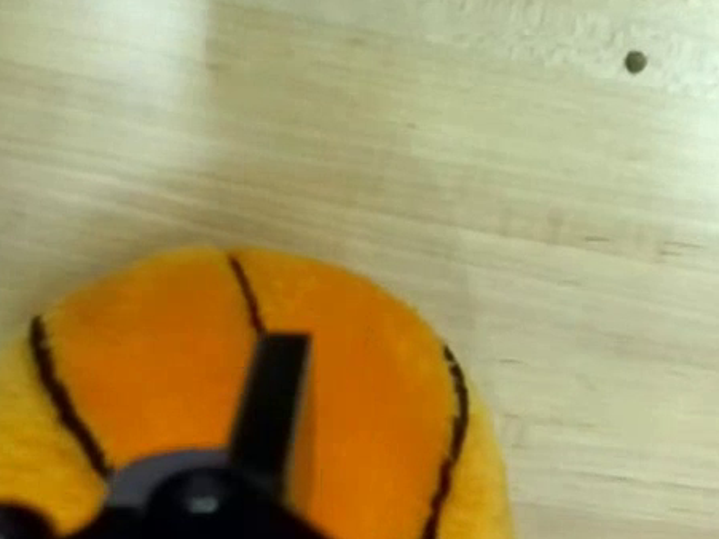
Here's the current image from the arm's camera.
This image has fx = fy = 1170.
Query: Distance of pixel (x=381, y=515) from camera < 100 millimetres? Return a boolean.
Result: False
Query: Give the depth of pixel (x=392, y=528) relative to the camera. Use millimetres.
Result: ~244 millimetres
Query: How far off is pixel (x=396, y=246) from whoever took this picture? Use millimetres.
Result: ~327 millimetres
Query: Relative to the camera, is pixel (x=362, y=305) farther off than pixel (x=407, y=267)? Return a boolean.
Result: False
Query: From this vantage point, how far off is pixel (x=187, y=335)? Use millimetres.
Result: ~255 millimetres
